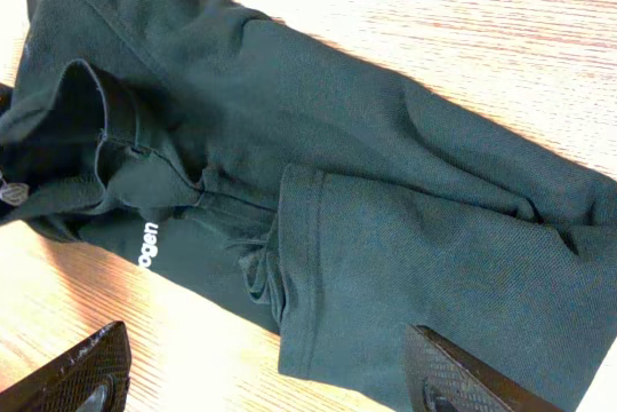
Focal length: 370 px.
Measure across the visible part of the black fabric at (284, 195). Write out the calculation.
Real size ≈ 36.8 cm
Edge pixels: (20, 67), (604, 351)
Apparent size = √((604 - 20)² + (351 - 67)²) = 649 px
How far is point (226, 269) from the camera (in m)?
0.25
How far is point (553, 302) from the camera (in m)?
0.17
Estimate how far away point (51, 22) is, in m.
0.24
